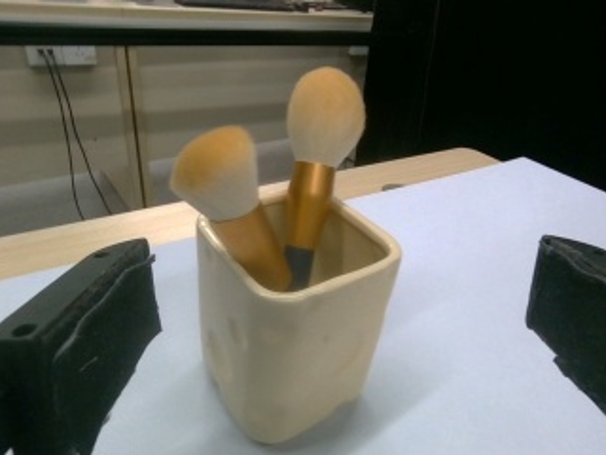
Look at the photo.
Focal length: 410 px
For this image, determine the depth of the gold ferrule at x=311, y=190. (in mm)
213 millimetres
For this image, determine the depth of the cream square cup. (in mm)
171 millimetres
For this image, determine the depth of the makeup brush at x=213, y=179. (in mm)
140 millimetres
